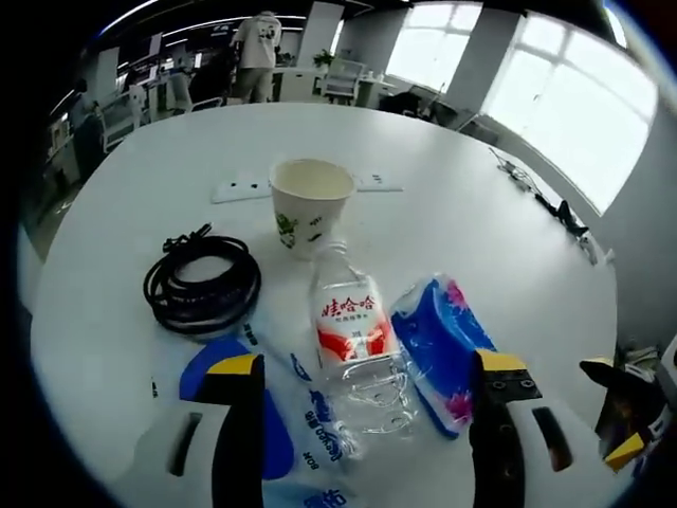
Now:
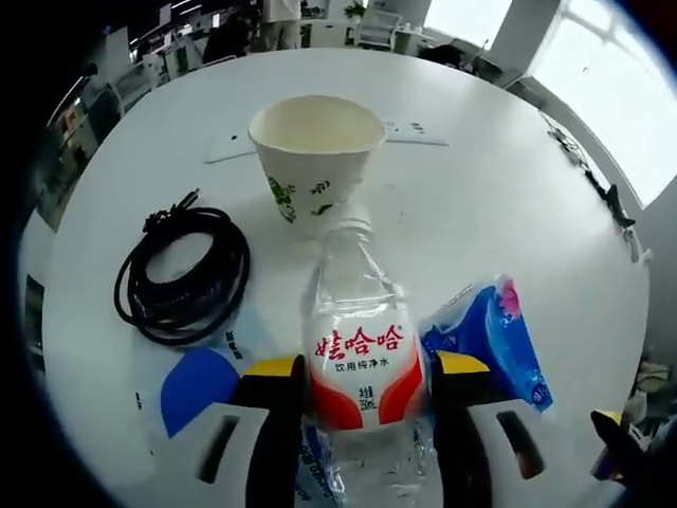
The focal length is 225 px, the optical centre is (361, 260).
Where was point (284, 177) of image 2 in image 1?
[291, 213]
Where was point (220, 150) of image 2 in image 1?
[223, 193]
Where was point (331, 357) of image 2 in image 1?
[332, 314]
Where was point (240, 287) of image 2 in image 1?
[255, 291]
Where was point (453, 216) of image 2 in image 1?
[407, 243]
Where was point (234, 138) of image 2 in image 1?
[233, 185]
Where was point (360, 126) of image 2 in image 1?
[339, 181]
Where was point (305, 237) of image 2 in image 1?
[299, 260]
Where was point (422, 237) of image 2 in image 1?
[384, 259]
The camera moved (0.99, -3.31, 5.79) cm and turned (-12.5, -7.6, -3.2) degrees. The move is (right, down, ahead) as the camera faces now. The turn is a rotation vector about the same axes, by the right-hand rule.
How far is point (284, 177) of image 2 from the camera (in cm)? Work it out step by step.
Match in image 1: (291, 213)
Lens distortion: too large to triangulate
Depth: about 10.4 cm
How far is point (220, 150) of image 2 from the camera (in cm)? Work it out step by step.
Match in image 1: (223, 193)
Lens distortion: too large to triangulate
Depth: about 18.8 cm
